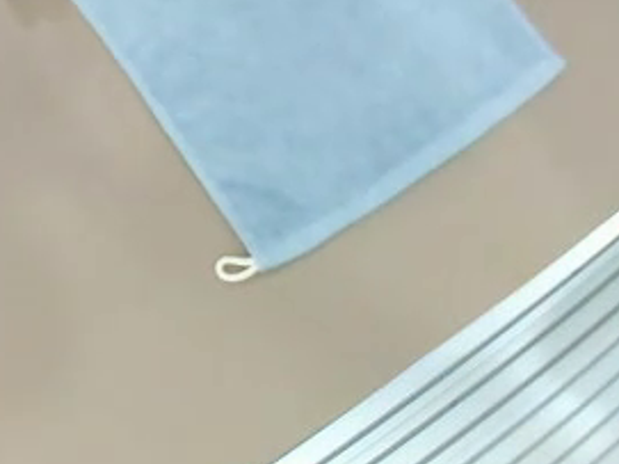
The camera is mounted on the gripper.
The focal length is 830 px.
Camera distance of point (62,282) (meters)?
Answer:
Approximately 0.641 meters.
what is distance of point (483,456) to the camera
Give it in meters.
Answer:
0.826 meters from the camera.
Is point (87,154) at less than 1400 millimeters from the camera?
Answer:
Yes.
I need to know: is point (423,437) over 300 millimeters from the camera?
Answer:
Yes.
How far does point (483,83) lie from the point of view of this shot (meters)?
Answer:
Roughly 0.733 meters.
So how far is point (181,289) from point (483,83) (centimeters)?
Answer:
I get 32.5 centimeters.
